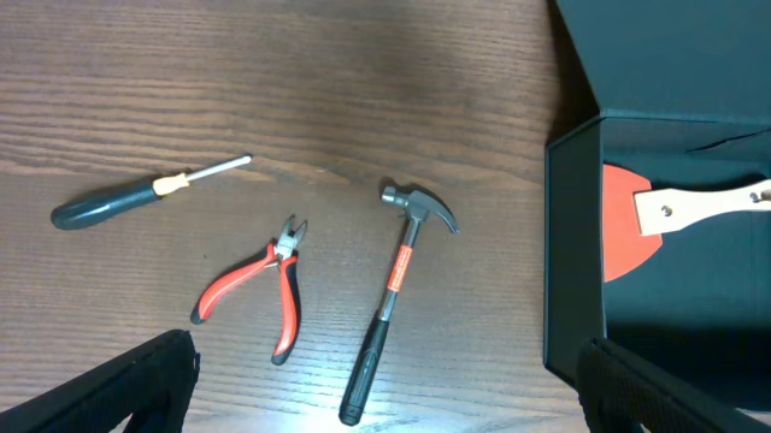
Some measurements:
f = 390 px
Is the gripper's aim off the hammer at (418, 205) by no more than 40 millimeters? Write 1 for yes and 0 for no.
0

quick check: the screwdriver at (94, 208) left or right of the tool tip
Left.

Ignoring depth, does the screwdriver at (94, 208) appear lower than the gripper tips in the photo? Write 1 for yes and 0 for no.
0.

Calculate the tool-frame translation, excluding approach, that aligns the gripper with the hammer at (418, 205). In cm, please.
The gripper should go 2.4 centimeters right and 5.5 centimeters down.

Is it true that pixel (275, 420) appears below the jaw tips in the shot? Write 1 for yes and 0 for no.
1.

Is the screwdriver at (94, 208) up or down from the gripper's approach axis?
Go down.

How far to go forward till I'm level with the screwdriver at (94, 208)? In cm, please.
19.0 centimeters ahead.

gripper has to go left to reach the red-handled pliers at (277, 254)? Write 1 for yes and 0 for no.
1

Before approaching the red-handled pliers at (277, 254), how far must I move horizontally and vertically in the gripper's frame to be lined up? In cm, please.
Go 8.5 centimeters left and 8.6 centimeters down.

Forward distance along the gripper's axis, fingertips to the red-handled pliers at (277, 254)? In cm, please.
The red-handled pliers at (277, 254) is 18.7 centimeters ahead.

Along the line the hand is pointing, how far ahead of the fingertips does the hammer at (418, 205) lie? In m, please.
Approximately 0.210 meters.

